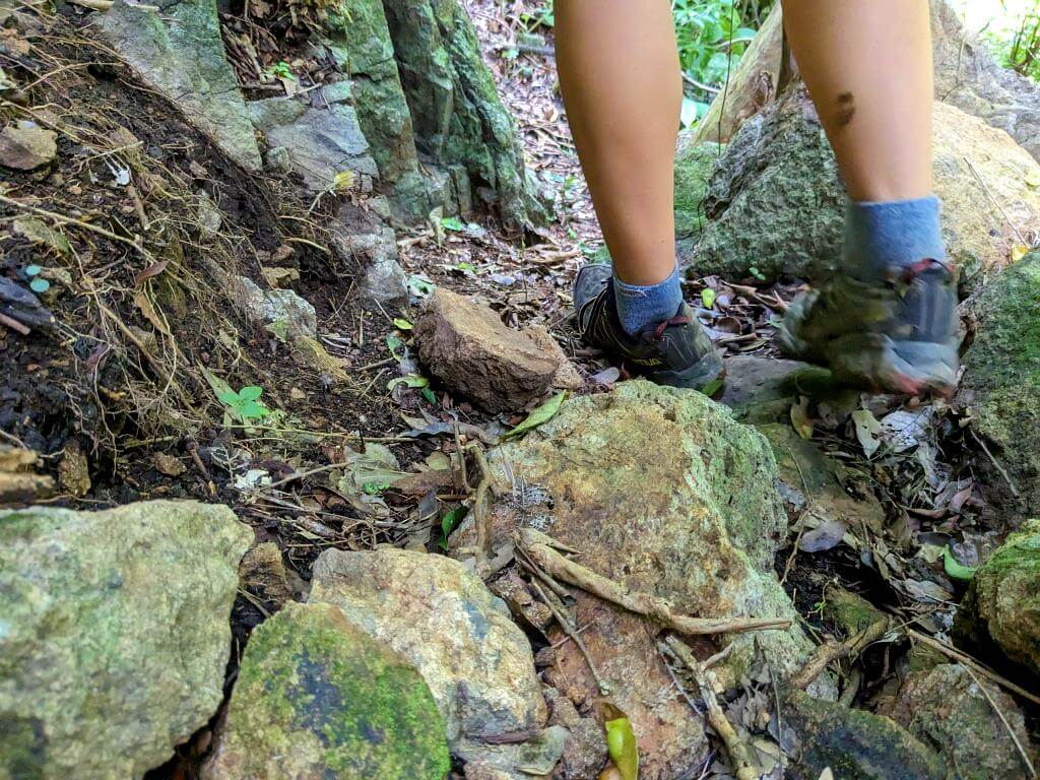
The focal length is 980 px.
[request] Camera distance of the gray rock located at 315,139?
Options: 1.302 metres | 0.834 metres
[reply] 1.302 metres
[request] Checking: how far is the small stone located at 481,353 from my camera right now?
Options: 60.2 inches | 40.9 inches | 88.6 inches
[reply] 40.9 inches
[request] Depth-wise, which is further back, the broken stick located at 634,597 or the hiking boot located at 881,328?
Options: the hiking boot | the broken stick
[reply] the hiking boot
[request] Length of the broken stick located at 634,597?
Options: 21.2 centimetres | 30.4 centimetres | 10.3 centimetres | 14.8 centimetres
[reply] 21.2 centimetres
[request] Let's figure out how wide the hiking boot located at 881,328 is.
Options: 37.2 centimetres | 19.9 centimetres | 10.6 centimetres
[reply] 10.6 centimetres
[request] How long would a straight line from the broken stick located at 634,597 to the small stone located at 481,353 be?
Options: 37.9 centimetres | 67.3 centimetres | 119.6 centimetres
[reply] 37.9 centimetres
